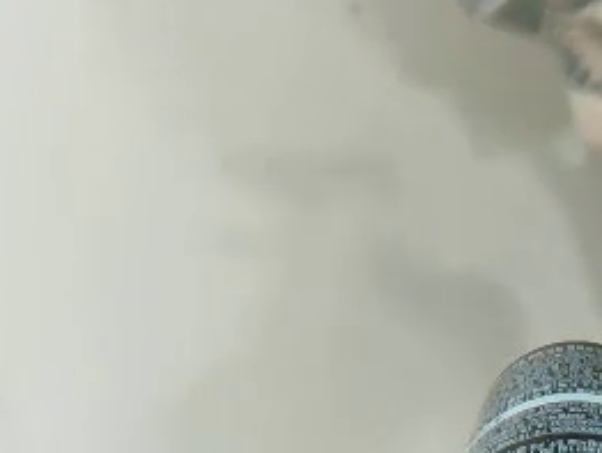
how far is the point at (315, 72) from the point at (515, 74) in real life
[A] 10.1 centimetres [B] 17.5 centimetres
A

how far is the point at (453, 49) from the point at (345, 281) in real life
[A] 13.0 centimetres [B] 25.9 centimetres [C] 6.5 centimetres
A

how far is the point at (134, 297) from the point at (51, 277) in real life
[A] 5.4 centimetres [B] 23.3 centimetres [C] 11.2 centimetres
A

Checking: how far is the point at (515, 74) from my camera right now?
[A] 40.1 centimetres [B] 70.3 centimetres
A

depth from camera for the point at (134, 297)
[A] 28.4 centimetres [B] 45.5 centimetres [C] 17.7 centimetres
B

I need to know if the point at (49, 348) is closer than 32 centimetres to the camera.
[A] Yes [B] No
B

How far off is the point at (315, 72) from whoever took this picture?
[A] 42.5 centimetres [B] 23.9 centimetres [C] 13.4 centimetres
A

